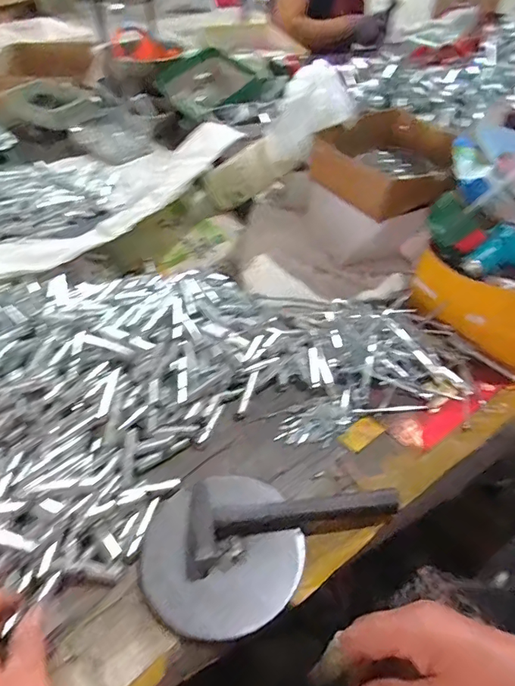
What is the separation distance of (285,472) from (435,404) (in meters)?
0.182

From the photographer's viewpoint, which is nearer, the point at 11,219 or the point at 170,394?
the point at 170,394

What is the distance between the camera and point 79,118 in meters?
1.055

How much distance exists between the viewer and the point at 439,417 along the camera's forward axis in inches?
19.04

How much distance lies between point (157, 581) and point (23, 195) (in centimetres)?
66.1

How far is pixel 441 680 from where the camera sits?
0.974 feet

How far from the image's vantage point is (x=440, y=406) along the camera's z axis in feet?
1.619

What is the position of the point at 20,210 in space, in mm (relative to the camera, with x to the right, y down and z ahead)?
(-373, -207, 733)

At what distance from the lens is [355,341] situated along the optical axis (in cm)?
54.1

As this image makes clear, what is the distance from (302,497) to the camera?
41.3 centimetres

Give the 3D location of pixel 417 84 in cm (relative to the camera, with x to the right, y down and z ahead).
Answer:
(35.5, -57.4, 103.7)

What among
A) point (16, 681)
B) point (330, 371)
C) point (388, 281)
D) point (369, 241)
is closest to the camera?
point (16, 681)

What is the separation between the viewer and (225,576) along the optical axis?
0.362 metres

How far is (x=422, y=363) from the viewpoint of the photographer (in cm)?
52.5

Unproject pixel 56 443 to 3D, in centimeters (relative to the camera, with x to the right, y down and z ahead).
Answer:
(-17.6, 8.8, 40.9)

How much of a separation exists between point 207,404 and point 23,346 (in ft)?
0.603

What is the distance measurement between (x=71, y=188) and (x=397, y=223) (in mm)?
570

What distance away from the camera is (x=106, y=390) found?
0.439 m

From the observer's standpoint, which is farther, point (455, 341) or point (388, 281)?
point (388, 281)

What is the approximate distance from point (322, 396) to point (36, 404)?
11.02 inches

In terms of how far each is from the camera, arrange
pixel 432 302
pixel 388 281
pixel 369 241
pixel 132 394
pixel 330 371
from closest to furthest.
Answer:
pixel 132 394 < pixel 330 371 < pixel 432 302 < pixel 388 281 < pixel 369 241

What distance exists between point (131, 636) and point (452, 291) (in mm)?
465

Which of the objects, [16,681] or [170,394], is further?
[170,394]
